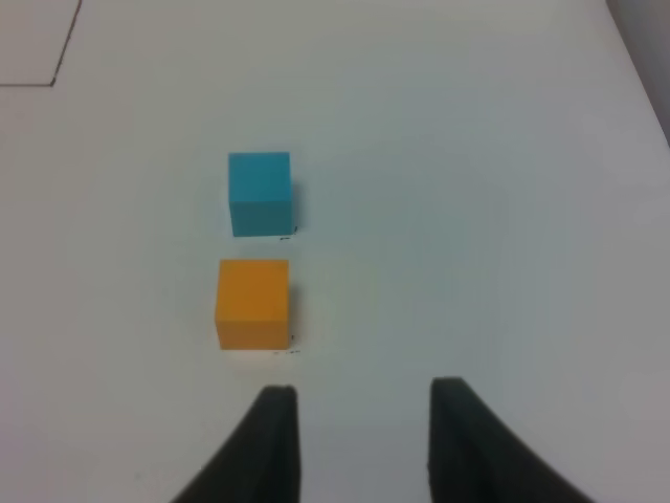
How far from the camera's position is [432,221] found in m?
0.45

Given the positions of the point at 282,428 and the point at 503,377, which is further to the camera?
the point at 503,377

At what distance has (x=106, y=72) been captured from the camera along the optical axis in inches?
20.49

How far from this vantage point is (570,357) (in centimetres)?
40.0

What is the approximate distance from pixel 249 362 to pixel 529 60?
0.37 metres

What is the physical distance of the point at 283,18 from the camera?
576 mm

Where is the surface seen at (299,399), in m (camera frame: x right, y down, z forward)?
(-0.022, 0.086, 0.373)

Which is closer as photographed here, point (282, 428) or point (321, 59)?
point (282, 428)

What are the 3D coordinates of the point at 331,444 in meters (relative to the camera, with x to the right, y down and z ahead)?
(-0.003, 0.108, 0.359)

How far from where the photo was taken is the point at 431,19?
590 mm

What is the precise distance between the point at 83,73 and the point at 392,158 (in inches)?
10.17

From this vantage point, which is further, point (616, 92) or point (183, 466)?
point (616, 92)

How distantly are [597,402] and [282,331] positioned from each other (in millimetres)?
192

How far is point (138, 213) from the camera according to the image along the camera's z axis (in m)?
0.44

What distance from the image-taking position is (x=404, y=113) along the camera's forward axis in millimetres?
516

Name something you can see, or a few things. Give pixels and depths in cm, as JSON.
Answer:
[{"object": "orange cube", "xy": [252, 304], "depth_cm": 36.1}]

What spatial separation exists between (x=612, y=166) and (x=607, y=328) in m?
0.15

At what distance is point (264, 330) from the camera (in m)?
0.37
